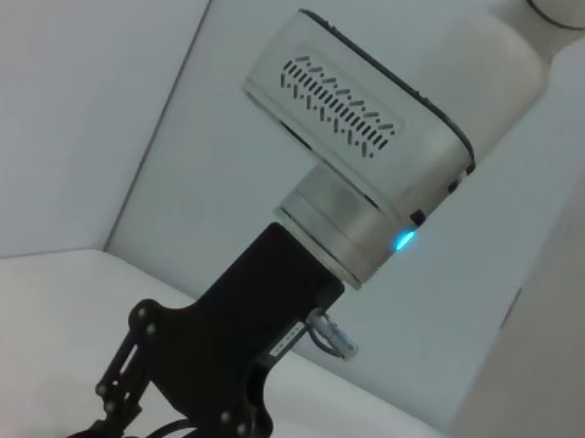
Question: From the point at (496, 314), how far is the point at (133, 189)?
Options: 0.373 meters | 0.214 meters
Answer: 0.373 meters

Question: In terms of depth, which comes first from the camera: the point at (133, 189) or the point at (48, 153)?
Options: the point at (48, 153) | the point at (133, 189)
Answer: the point at (48, 153)

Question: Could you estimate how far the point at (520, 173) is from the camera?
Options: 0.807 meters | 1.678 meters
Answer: 0.807 meters

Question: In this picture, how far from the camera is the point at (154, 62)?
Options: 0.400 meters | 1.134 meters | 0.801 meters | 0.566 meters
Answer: 0.801 meters

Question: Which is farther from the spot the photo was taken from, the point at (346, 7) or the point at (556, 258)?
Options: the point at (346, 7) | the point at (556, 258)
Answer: the point at (556, 258)

